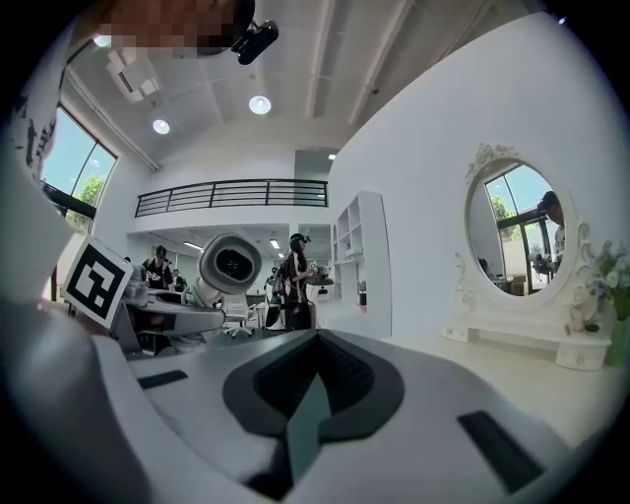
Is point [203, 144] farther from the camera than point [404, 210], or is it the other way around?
Point [203, 144]
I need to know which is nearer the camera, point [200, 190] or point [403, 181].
Point [403, 181]
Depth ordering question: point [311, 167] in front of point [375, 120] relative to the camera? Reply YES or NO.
NO
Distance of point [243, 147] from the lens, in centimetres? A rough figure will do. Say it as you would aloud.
Three hundred fifty-five centimetres
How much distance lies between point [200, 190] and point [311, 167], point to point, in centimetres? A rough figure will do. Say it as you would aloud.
Three hundred twenty centimetres
